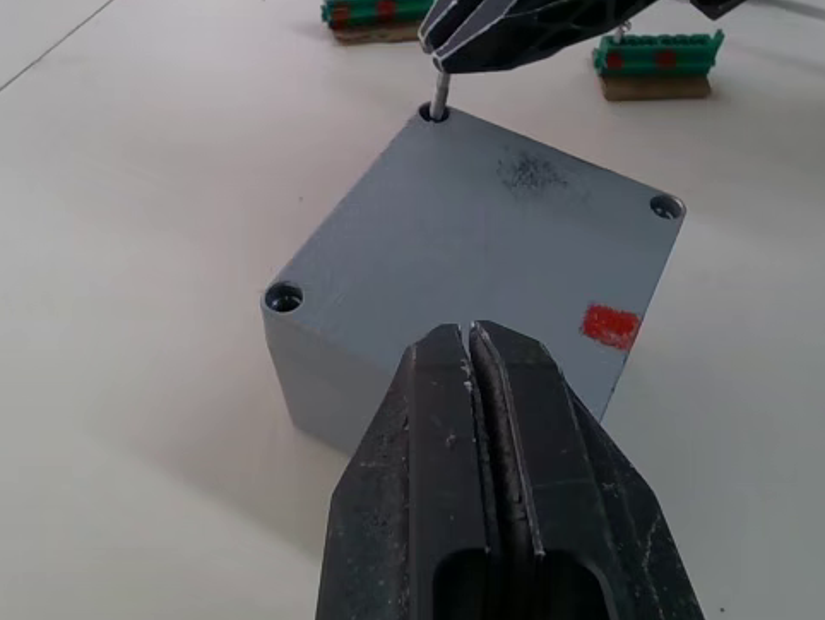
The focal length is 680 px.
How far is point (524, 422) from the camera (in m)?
0.07
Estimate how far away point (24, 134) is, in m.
0.24
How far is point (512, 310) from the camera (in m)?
0.14
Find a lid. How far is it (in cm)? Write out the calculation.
Location: (490, 225)
Opposite edges: (331, 212), (635, 333)
Size in the image = sqrt((635 - 331)^2 + (333 - 212)^2) = 327 px
Actual size ≈ 7.1 cm
Distance from the camera = focal length * actual size / size in the image = 680 * 7.1 / 327 = 14.8 cm
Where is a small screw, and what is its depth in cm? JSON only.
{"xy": [439, 98], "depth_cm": 16.9}
